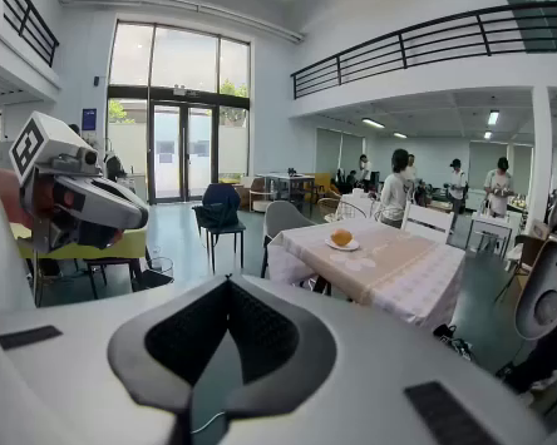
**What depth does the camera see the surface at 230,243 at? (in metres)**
2.6m.

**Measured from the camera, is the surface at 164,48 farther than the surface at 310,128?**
No.

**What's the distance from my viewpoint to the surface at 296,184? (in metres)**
4.3m.

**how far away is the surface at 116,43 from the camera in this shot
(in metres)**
1.9m.

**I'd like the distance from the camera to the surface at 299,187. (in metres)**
4.4m.

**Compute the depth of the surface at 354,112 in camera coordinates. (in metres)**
4.8m.

